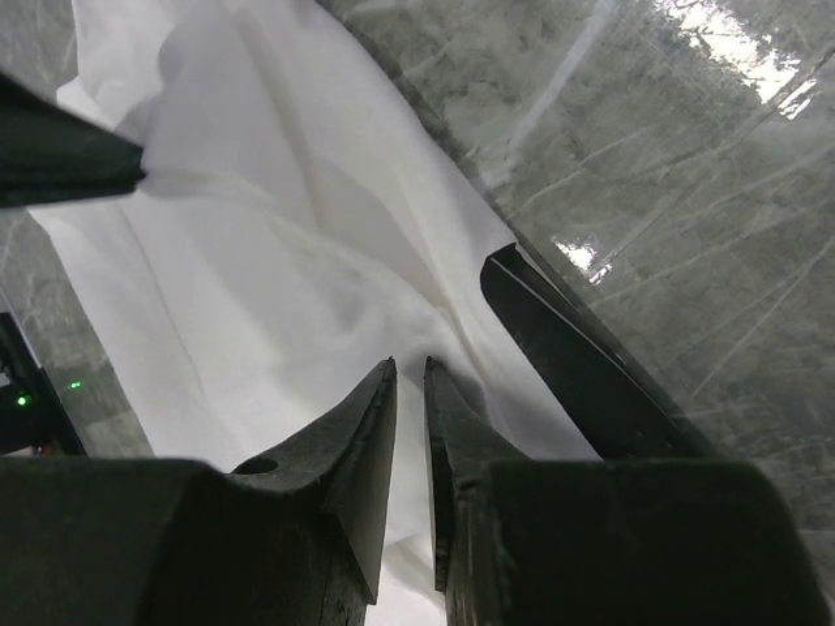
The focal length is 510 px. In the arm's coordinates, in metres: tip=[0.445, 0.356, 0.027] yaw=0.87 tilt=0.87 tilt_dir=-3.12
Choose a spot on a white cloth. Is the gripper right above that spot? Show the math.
White cloth: at (300, 241)
Going straight down, the gripper lands at: (411, 373)
Error right in the picture ≈ -0.045 m
Error up in the picture ≈ 0.035 m
Picture right, in the arm's axes = (cos(yaw), sin(yaw)) = (cos(0.87), sin(0.87)) = (0.645, 0.764)
Picture up, in the arm's axes = (-sin(yaw), cos(yaw)) = (-0.764, 0.645)
Move = error right · picture right + error up · picture up = -0.045 · (0.645, 0.764) + 0.035 · (-0.764, 0.645) = (-0.056, -0.012) m
Goal = tip + move = (0.445, 0.356) + (-0.056, -0.012) = (0.389, 0.344) m
Distance to move = √((-0.056)² + (-0.012)²) = 0.057 m
Lined up (within 0.02 m)? 0.057 ≥ 0.02, so no
